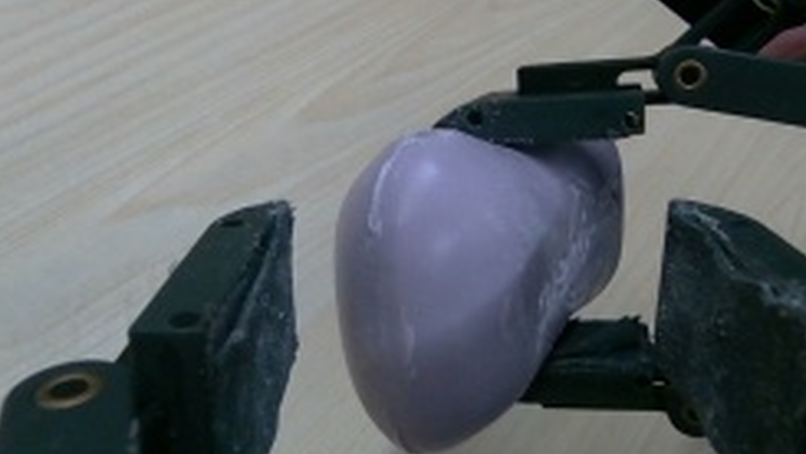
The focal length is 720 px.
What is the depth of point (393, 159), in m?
0.110
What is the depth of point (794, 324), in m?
0.072
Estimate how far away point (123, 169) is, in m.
0.254
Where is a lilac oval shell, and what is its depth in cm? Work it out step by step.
Pixel: (481, 225)
Opposite edges: (478, 139), (478, 429)
Apparent size = 429 - 139 = 290 px
Physical size ~ 4.8 cm
Distance = focal length * physical size / apparent size = 720 * 4.8 / 290 = 11.9 cm
